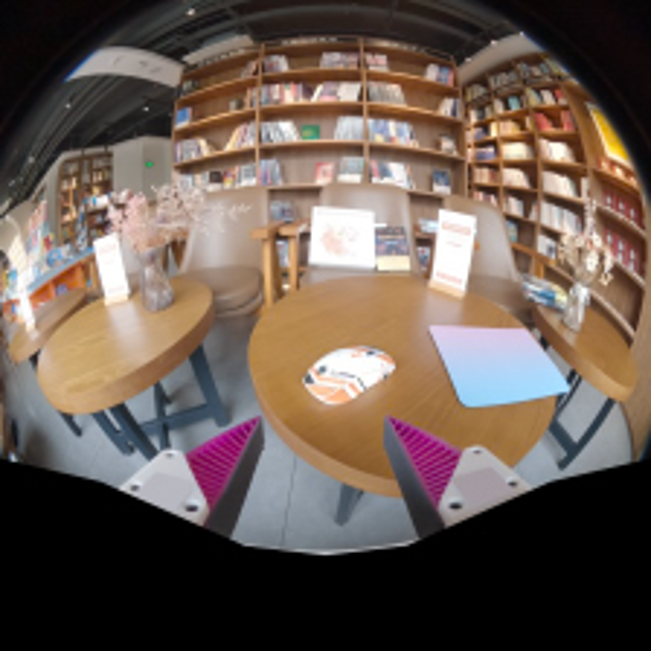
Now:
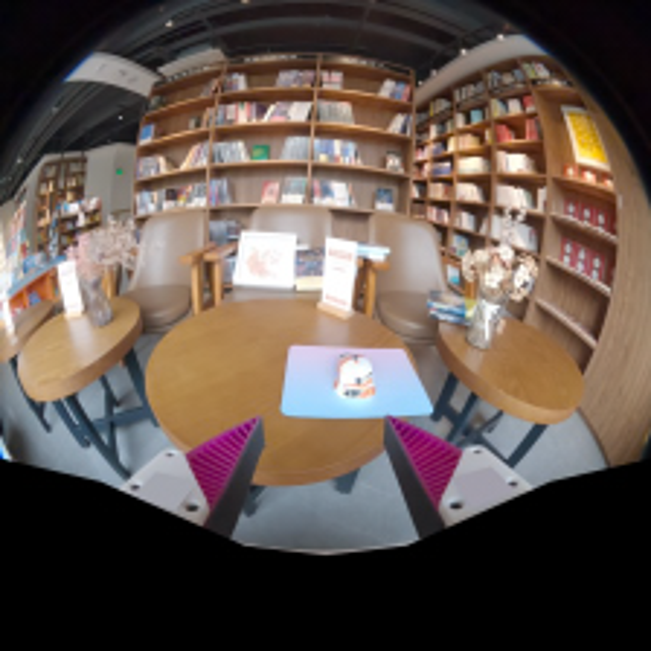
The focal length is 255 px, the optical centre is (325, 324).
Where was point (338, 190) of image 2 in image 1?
[396, 171]
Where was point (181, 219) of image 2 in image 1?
[240, 195]
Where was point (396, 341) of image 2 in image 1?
[515, 322]
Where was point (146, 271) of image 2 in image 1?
[200, 252]
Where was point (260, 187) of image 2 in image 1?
[312, 168]
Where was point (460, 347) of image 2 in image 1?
[559, 329]
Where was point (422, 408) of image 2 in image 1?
[562, 386]
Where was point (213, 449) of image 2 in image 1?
on the gripper
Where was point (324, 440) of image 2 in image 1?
[509, 427]
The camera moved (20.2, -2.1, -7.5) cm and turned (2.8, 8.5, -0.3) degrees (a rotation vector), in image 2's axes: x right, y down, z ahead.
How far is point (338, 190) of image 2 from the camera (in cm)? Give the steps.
Same point in image 1: (396, 171)
Lens distortion: too large to triangulate
Depth ≈ 185.9 cm
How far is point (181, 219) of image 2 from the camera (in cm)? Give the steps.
Same point in image 1: (240, 195)
Lens distortion: too large to triangulate
Depth ≈ 114.3 cm
